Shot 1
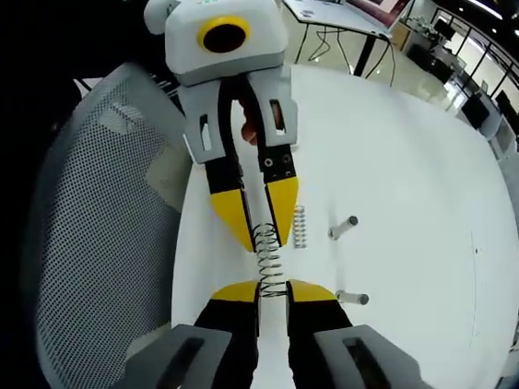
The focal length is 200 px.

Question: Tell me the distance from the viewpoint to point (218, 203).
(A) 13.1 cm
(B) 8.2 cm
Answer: (A)

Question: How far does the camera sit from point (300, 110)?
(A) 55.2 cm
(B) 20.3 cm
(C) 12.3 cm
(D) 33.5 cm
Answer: (D)

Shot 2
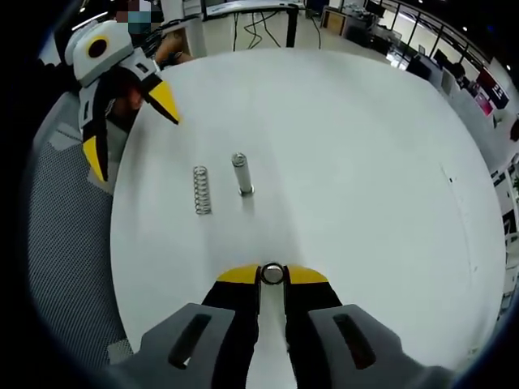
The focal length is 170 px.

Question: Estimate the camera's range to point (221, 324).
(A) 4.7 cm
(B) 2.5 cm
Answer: (A)

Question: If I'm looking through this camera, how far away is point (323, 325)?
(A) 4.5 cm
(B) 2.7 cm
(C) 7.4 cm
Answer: (A)

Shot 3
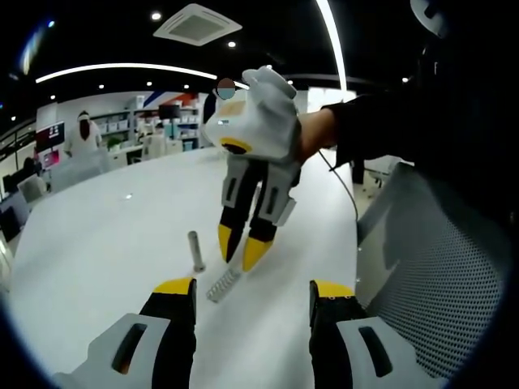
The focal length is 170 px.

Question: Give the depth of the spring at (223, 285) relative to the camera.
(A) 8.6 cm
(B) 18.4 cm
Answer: (B)

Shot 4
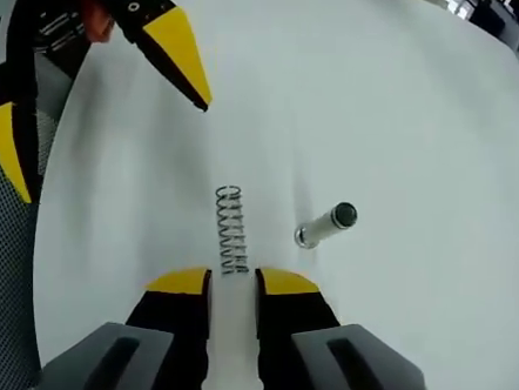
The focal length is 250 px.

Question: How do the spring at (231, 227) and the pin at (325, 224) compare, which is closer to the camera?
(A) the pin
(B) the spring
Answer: (A)

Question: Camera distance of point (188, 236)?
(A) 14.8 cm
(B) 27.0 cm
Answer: (A)

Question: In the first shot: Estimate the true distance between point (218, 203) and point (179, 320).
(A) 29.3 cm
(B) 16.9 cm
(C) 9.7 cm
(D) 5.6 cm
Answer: (B)

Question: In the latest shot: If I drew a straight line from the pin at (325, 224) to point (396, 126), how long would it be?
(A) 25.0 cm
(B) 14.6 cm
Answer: (B)

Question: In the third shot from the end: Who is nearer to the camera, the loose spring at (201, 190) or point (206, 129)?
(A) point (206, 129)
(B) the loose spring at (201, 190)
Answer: (B)

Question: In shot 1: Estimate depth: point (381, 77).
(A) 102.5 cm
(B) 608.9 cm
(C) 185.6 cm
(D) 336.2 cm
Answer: (C)

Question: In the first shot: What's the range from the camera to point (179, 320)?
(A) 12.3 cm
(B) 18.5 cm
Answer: (B)

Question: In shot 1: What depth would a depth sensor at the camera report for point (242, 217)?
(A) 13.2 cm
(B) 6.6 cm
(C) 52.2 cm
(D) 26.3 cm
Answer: (A)

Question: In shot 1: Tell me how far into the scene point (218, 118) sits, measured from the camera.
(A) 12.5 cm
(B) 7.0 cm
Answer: (A)

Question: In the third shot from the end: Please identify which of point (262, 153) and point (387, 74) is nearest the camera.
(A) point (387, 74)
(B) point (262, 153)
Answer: (B)

